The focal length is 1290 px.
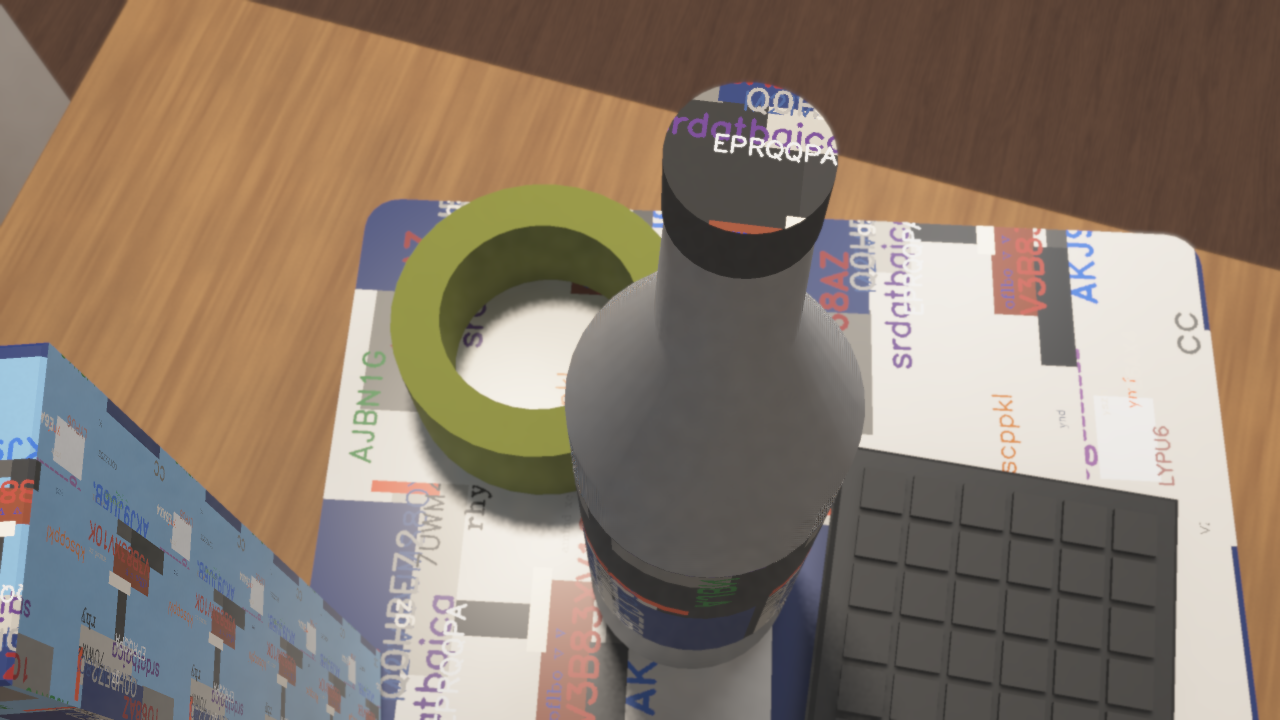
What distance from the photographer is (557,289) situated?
1.787ft

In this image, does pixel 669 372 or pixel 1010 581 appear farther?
pixel 1010 581

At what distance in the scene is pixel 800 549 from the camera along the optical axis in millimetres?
356

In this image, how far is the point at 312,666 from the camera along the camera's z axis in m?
0.378

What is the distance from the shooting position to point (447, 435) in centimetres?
47.8

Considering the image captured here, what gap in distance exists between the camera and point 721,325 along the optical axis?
0.251 meters

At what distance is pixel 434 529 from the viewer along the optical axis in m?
0.505

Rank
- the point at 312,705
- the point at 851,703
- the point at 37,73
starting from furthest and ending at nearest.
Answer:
the point at 37,73
the point at 851,703
the point at 312,705

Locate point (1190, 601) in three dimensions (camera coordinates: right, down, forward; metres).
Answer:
(0.210, 0.092, 0.494)

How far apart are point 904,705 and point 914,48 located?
1.398 metres

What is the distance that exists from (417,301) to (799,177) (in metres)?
0.292

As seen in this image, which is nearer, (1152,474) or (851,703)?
(851,703)

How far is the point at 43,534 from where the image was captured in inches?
8.13

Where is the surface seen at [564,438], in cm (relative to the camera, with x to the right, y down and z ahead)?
(-2.7, 2.8, 46.9)

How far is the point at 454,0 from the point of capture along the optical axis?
1.755 metres

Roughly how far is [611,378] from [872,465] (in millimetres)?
226

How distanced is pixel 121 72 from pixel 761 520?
41.9 centimetres

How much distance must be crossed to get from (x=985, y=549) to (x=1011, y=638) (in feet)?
0.110

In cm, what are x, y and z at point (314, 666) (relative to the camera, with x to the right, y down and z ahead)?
(-9.6, 9.0, 38.1)

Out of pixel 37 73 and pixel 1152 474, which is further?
pixel 37 73

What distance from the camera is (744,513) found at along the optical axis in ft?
1.002

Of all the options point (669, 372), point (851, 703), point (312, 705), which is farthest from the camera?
point (851, 703)

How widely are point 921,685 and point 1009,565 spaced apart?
0.187 feet
